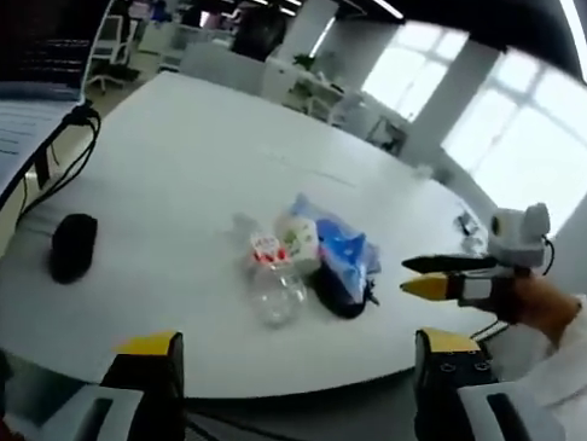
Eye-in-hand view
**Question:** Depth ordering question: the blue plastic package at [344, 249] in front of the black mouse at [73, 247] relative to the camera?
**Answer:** No.

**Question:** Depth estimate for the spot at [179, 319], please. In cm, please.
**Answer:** That's 26.7 centimeters.

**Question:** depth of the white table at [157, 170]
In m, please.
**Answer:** Depth: 0.436 meters.

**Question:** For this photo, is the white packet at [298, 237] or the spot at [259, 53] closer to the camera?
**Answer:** It's the white packet at [298, 237].

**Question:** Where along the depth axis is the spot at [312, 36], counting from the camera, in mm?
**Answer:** About 4616 millimeters from the camera.

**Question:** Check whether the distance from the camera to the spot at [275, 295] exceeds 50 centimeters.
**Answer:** No.

